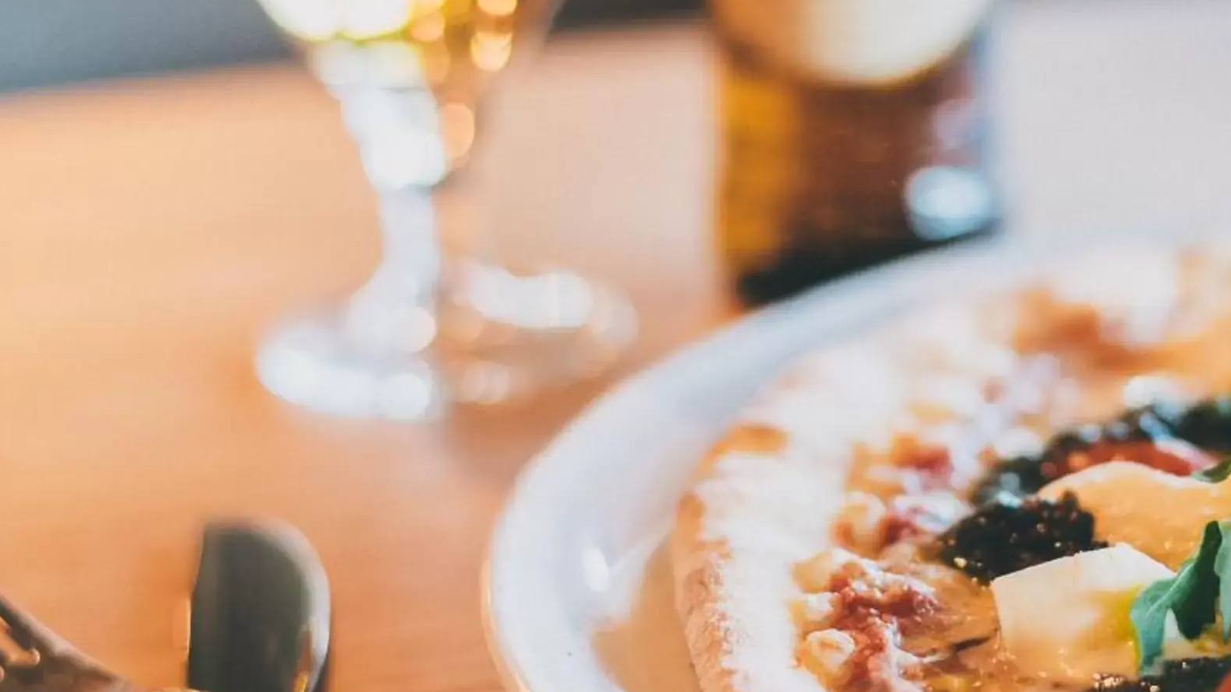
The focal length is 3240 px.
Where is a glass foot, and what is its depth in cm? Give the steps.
Location: (446, 344)
Opposite edges: (260, 372), (628, 317)
Apparent size = sqrt((628 - 260)^2 + (372 - 317)^2) = 372 px
Actual size ≈ 7.7 cm
Distance from the camera = focal length * actual size / apparent size = 3240 * 7.7 / 372 = 67.1 cm
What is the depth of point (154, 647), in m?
0.530
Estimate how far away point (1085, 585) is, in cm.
47.8
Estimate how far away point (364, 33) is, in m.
0.659
